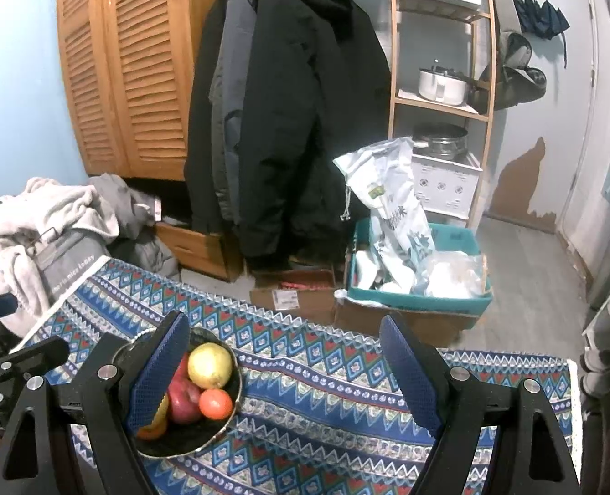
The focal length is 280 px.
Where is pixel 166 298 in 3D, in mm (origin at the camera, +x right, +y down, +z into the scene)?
(-286, 108, 527)

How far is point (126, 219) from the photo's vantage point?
807 millimetres

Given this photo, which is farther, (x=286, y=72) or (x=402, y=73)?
(x=402, y=73)

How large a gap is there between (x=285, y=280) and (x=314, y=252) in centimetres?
17.6

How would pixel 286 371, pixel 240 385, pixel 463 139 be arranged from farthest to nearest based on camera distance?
pixel 463 139
pixel 286 371
pixel 240 385

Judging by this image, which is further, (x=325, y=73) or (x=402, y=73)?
(x=402, y=73)

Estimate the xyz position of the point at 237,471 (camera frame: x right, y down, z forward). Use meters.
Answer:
(-0.080, 0.287, 0.268)

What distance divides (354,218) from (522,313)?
894 mm

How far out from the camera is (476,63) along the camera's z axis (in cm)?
68.6

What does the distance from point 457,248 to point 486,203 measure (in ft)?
3.316

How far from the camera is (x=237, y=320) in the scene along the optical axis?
19.46 inches

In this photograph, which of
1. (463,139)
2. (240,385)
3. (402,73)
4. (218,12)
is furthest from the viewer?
(402,73)

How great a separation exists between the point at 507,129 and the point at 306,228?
1.321 metres

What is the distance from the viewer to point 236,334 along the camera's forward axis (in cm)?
47.5

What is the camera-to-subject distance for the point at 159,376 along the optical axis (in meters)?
0.079

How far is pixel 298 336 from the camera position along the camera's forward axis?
0.444 metres

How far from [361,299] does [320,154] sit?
0.340 meters

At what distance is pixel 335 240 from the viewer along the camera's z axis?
0.737 meters

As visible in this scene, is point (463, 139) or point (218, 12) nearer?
point (218, 12)

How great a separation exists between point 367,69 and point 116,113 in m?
0.847

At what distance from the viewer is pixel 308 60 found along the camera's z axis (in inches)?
20.85

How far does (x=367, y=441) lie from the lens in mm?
330

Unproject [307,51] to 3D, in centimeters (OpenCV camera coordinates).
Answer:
(1.3, -43.3, 51.4)
